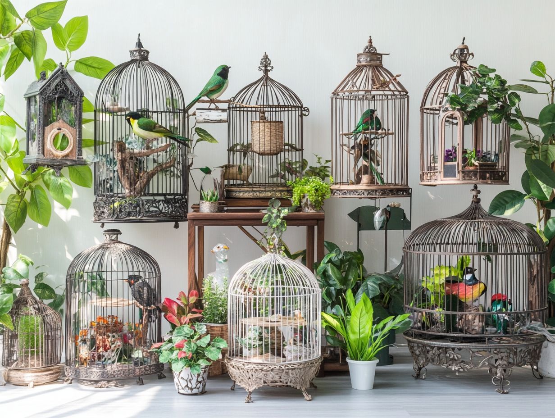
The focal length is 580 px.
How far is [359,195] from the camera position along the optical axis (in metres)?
3.73

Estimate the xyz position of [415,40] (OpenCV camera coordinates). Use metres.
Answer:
(1.03, -1.25, 4.33)

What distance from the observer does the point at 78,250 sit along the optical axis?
4.33 metres

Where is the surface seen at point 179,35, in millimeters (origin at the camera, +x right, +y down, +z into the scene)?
(-717, -1277, 4285)

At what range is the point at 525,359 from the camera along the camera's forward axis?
341 cm

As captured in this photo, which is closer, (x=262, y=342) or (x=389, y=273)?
(x=262, y=342)

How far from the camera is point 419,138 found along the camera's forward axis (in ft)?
14.3

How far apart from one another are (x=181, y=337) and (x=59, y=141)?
4.83 feet

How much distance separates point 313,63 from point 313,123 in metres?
0.45

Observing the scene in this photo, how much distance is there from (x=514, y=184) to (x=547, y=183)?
85 cm

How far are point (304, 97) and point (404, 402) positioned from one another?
226cm

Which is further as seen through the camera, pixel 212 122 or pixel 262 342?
pixel 212 122

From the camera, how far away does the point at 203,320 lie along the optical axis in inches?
146

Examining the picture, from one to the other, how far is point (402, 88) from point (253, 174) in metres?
1.21

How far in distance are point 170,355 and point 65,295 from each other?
0.99 metres

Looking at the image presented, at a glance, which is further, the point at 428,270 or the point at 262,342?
the point at 428,270

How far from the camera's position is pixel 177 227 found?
407cm

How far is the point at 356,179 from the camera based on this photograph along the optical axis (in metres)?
3.84

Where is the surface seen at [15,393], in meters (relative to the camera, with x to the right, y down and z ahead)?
(-1.51, 1.06, 3.36)

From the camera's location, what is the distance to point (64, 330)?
12.7ft

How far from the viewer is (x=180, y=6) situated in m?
4.28
